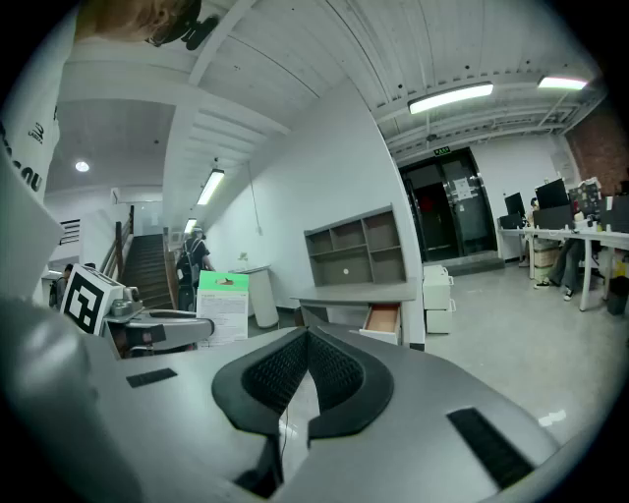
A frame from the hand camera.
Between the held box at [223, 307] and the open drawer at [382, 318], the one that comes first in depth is the held box.
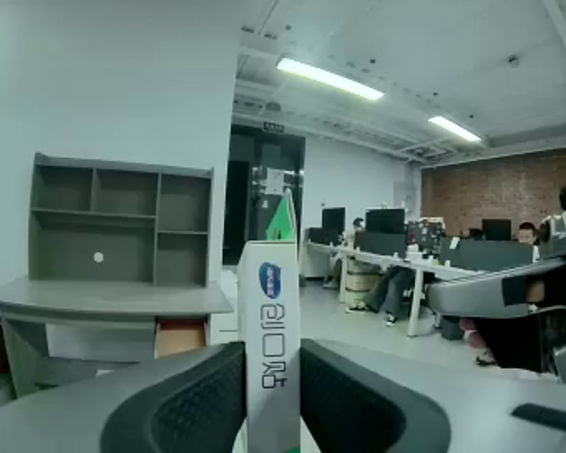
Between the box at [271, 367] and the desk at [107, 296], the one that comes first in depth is the box.
